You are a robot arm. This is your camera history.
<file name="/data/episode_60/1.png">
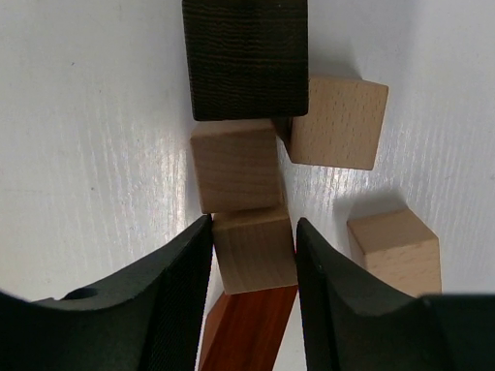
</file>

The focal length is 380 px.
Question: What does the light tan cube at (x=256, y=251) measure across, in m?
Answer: 0.027

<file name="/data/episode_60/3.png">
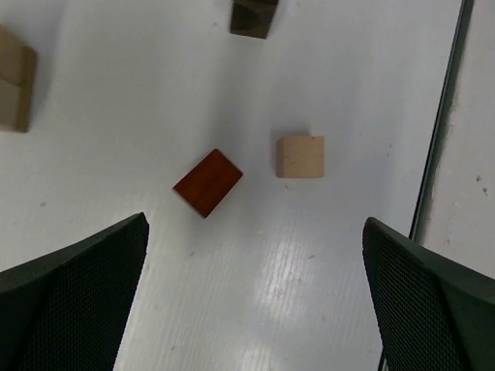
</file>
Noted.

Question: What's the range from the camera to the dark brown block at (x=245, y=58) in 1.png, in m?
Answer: 0.092

